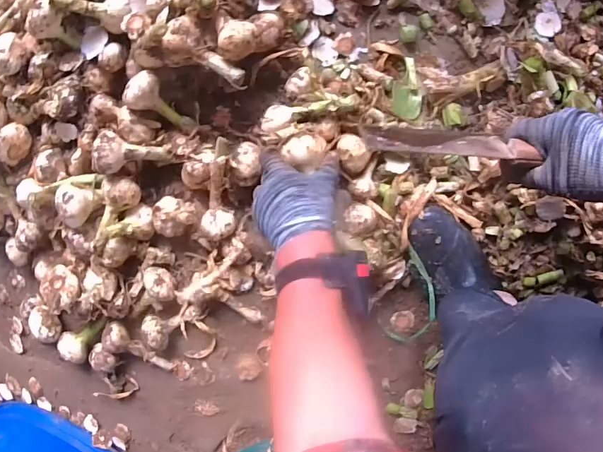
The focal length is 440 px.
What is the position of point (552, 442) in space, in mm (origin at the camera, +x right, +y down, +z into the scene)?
(103, 98, 149)

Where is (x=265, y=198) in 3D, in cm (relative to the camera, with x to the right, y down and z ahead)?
(-4.0, -3.0, 47.5)

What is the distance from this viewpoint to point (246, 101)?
1.808 feet

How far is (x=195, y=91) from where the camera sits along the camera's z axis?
0.526 m

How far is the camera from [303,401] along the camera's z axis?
0.323 metres

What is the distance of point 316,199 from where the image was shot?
451 mm

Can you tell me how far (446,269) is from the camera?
527 mm

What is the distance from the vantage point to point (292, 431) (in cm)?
31.8

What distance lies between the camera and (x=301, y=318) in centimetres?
37.6

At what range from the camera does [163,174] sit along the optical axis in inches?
23.02

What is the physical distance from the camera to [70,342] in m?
0.617
